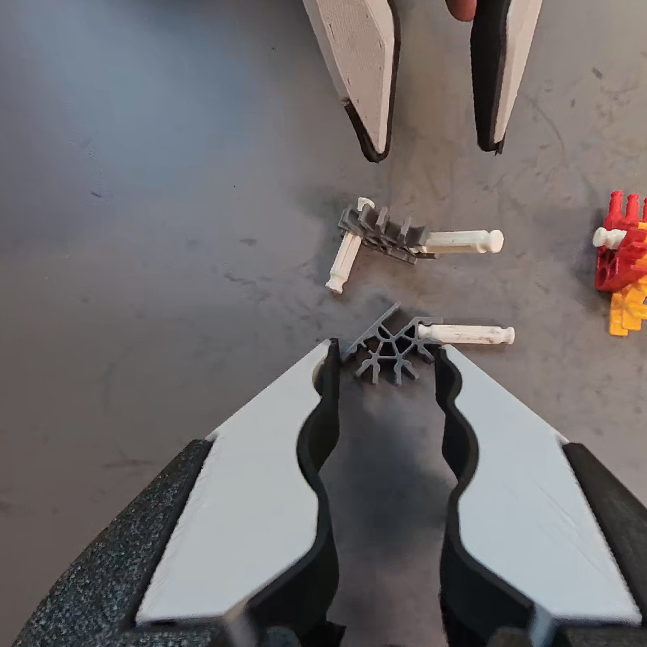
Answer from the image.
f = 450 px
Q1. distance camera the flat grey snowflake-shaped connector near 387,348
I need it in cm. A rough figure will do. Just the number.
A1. 16

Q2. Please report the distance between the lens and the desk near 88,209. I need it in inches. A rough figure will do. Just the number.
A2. 7

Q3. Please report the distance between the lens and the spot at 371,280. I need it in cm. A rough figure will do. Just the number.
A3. 16

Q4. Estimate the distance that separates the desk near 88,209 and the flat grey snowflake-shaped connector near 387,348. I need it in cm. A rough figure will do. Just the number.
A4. 12

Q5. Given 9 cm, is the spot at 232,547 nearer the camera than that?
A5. Yes.

